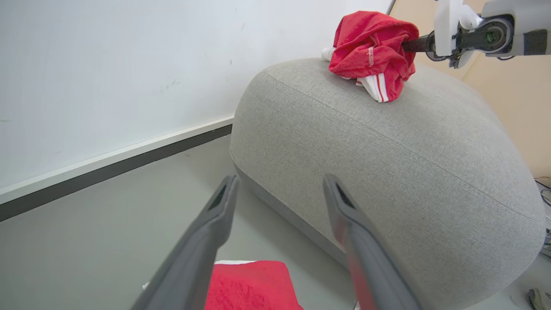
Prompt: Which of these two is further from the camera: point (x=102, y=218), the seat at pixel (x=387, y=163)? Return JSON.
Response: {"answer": "point (x=102, y=218)"}

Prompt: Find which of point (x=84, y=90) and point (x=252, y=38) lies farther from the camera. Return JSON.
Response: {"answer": "point (x=252, y=38)"}

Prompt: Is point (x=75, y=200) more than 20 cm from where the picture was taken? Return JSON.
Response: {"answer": true}

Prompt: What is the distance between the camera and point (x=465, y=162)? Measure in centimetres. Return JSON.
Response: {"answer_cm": 28.7}

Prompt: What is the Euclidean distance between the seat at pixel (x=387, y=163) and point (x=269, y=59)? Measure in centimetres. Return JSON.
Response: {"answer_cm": 59.1}

